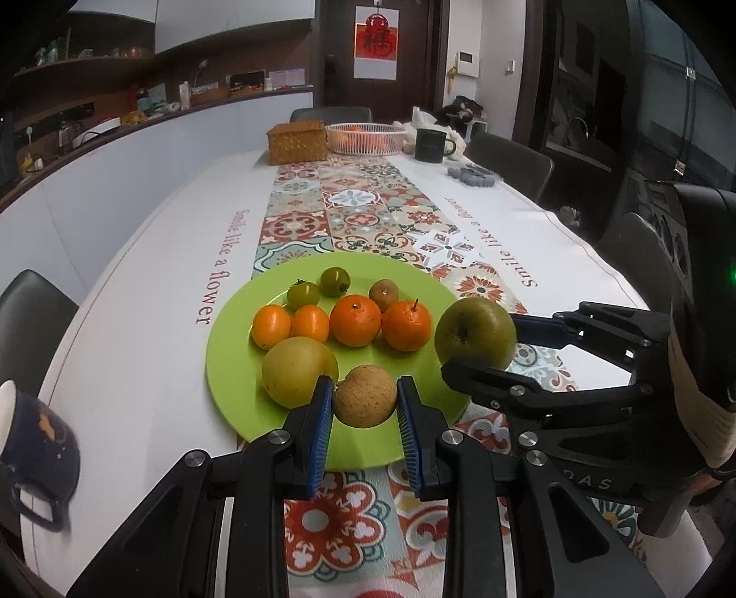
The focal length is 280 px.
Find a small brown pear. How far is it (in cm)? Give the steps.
Location: (365, 395)
Endpoints: (365, 364), (365, 428)
Apparent size = 428 - 364 = 64 px
True size ≈ 2.6 cm
Depth = focal length · true size / apparent size = 280 · 2.6 / 64 = 11.4 cm
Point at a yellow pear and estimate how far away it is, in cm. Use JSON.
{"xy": [299, 371], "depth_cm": 16.2}
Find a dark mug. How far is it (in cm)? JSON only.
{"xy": [430, 145], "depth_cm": 67.3}
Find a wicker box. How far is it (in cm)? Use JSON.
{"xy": [296, 141], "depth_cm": 62.7}
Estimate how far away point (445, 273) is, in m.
0.32
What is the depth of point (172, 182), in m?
1.26
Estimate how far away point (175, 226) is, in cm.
41.3
